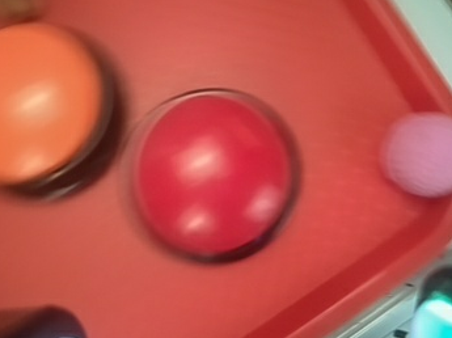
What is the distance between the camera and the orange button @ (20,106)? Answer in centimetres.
20.1 cm
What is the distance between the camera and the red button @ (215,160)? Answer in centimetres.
19.9 cm
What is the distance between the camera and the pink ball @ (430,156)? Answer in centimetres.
20.3 cm
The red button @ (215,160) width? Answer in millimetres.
77 mm
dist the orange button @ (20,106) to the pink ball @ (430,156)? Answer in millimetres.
196 mm
